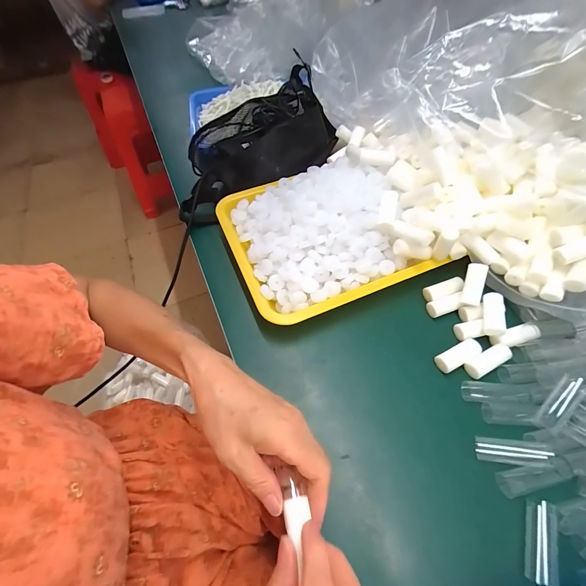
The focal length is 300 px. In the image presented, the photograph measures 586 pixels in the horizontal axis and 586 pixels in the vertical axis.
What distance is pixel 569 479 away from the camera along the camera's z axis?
27.3cm

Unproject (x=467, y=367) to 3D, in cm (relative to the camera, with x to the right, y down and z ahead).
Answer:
(19.6, 8.3, 33.9)

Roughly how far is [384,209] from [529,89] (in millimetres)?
296

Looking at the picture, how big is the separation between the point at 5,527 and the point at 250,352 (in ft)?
0.770

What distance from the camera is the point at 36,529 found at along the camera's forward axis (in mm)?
190

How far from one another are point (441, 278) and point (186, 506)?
42.6 centimetres

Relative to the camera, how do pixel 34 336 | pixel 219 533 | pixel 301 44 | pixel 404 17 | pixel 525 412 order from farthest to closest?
1. pixel 301 44
2. pixel 404 17
3. pixel 219 533
4. pixel 525 412
5. pixel 34 336

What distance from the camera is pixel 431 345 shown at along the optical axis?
0.364 metres

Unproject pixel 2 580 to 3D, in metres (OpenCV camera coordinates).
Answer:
(-0.163, 0.161, 0.169)

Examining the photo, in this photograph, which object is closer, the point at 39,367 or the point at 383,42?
the point at 39,367

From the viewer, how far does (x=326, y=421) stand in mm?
322

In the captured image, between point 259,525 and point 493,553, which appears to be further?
point 259,525

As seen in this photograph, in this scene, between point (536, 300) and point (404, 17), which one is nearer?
point (536, 300)

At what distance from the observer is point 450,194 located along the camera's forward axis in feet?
1.305

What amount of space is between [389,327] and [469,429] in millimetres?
129

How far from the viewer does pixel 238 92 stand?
665 mm

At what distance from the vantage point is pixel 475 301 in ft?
1.216

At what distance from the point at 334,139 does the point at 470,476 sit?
1.748 ft

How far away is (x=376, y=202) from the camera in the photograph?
414 millimetres

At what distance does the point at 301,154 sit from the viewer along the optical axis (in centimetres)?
53.1

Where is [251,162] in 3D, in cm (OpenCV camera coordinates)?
(-7.1, -22.4, 51.5)

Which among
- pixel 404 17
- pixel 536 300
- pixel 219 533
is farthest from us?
pixel 404 17

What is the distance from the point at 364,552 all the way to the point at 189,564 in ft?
0.774
